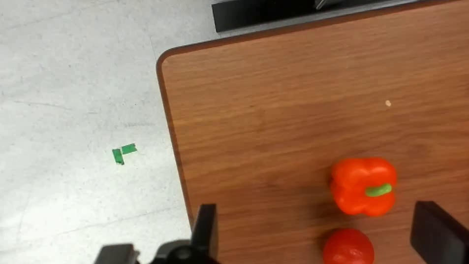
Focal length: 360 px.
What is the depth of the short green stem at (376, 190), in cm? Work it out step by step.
Actual size ≈ 1.9 cm
Edge pixels: (365, 193), (391, 187)
Size in pixels = √((391 - 365)² + (193 - 187)²) = 27 px
Depth = focal length · actual size / size in pixels = 360 · 1.9 / 27 = 25.3 cm
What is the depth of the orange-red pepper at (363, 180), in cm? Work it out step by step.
Actual size ≈ 4.0 cm
Edge pixels: (361, 212), (365, 158)
Size in pixels = √((365 - 361)² + (212 - 158)²) = 54 px
Depth = focal length · actual size / size in pixels = 360 · 4.0 / 54 = 26.7 cm
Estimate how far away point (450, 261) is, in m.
0.13
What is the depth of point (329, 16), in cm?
96.6
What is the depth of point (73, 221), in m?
1.07
